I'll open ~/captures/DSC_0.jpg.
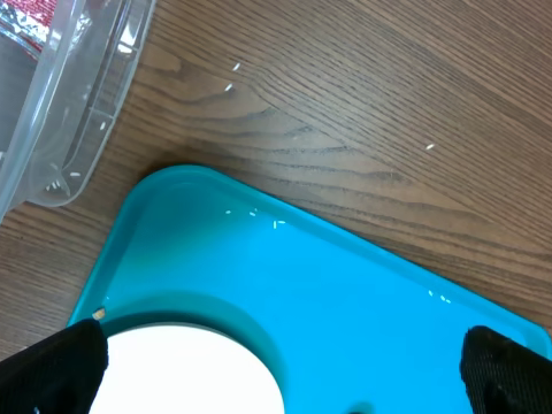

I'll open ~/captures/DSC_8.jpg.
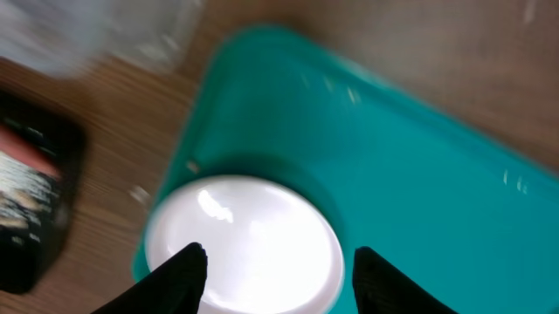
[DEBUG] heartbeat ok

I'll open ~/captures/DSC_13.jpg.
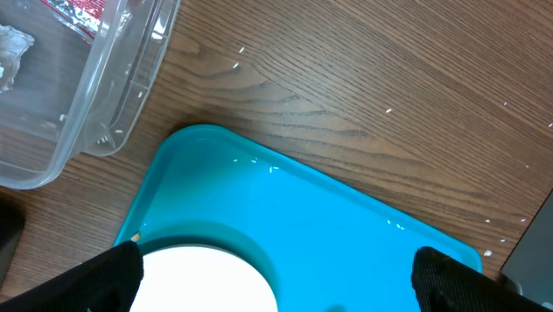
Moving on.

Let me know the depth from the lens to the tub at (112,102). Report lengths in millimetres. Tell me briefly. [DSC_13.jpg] Estimated at 244 millimeters.
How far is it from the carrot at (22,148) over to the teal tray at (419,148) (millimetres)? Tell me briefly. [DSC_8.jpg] roughly 346 millimeters
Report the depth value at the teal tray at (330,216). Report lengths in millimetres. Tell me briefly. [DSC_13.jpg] Depth: 311 millimeters.
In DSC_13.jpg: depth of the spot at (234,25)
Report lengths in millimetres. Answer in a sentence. I'd estimate 254 millimeters.
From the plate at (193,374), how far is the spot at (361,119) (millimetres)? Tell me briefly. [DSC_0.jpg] Close to 238 millimeters.
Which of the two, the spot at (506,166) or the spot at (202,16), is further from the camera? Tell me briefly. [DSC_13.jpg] Probably the spot at (506,166).
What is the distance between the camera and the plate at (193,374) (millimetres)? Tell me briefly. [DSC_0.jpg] Somewhere near 295 millimeters.
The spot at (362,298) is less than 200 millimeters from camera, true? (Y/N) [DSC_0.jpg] N
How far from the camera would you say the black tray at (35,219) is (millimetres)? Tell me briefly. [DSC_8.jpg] Close to 291 millimeters.
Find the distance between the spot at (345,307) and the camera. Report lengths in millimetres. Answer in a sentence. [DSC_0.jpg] I'd say 314 millimeters.
